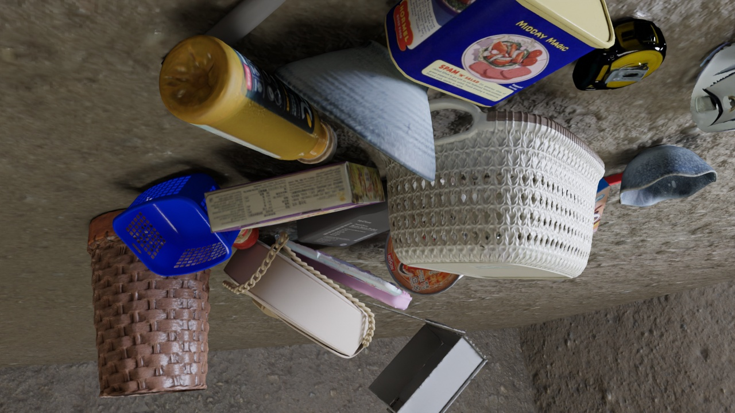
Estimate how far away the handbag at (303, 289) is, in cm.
76.3
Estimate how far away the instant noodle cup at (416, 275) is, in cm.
80.0
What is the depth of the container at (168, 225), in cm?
56.1
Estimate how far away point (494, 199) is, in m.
0.47
